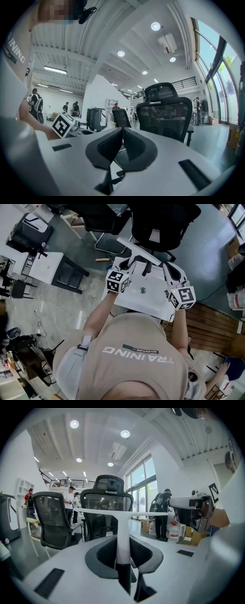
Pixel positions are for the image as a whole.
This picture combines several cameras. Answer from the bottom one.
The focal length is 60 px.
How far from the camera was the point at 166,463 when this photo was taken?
5.857 ft

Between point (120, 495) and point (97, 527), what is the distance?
0.395 m

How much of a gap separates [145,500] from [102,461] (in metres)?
5.212

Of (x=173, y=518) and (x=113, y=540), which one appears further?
(x=173, y=518)

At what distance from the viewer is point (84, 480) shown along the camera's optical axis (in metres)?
4.691

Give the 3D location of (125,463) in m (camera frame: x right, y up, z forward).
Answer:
(0.282, 3.611, 4.139)

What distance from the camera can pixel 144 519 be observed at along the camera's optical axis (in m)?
2.226

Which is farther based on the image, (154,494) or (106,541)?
(154,494)

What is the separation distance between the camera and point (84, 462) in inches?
157.43

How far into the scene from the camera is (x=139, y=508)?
12.999 feet

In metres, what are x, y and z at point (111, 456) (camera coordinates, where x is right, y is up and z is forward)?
(-0.714, 3.577, 3.349)

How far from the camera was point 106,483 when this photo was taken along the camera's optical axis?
0.503m

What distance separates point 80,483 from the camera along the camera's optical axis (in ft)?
14.581

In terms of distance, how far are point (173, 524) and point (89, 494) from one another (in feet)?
5.976

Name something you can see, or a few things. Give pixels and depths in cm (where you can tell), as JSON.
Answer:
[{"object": "handle", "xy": [123, 542], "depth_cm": 8.5}, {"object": "hall", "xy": [163, 511]}, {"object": "blade", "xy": [153, 513]}]

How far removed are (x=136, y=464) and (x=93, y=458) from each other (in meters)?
4.044

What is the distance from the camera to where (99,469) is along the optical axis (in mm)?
4861

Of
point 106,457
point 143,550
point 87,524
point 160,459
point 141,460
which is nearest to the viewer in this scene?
point 143,550
